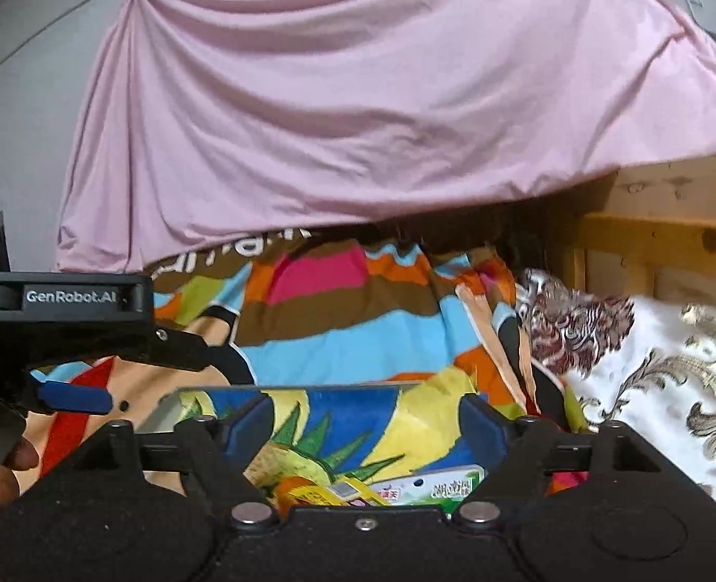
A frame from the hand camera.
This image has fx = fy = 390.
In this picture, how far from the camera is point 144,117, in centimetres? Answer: About 82.1 centimetres.
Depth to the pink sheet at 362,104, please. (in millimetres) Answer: The pink sheet at 362,104 sits about 584 millimetres away.
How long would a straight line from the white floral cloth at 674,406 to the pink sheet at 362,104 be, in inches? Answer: roughly 23.1 inches
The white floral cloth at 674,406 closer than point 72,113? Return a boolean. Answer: True
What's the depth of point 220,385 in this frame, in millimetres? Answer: 460 millimetres from the camera.
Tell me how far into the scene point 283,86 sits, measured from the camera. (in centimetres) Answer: Close to 65.6 centimetres.
